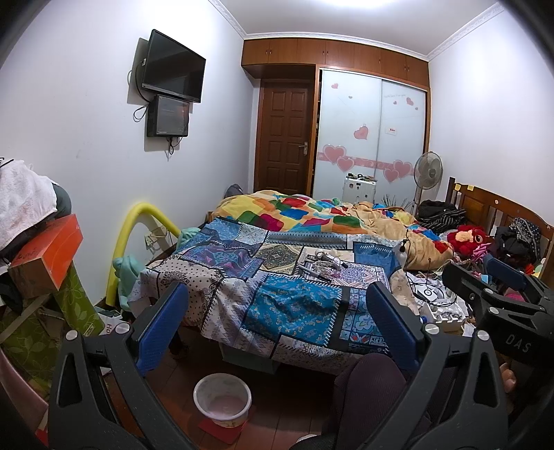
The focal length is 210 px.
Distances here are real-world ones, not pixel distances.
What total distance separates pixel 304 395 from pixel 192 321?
553 millimetres

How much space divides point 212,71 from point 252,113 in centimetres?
138.6

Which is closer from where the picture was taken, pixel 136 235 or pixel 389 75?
pixel 136 235

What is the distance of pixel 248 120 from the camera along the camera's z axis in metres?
2.927

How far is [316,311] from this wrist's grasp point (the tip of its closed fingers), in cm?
51.8

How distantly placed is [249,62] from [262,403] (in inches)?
127.20

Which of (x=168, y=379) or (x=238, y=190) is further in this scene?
(x=238, y=190)

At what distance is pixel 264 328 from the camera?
550 millimetres

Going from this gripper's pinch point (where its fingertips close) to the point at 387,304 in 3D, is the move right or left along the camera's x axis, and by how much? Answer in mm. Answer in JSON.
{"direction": "right", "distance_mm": 58}

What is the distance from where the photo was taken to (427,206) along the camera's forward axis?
147.0 cm

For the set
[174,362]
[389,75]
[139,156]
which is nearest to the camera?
[174,362]

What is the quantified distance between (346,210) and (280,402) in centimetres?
133.7

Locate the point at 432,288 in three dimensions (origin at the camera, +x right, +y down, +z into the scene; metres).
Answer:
(0.700, 0.292, 0.736)

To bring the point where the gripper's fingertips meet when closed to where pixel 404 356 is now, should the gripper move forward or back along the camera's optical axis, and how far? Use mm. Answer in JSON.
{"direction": "back", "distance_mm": 59}

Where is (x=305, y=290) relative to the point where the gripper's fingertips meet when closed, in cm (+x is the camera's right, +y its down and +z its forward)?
(8.6, 16.9, 49.0)

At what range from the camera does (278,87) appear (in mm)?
2806

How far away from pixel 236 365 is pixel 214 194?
1.844m

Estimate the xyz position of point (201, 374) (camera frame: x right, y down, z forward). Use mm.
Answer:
(-325, 649, 702)

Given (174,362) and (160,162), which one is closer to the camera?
(174,362)

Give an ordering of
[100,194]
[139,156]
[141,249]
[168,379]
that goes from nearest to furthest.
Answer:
[168,379] < [100,194] < [139,156] < [141,249]

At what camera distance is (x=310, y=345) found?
0.527 m

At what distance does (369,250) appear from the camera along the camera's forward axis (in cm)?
90.3

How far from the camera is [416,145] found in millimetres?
2191

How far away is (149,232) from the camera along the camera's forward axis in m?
1.296

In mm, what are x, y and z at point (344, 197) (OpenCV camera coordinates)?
(740, -289, 2261)

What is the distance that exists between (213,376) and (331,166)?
8.046ft

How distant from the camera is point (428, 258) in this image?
34.11 inches
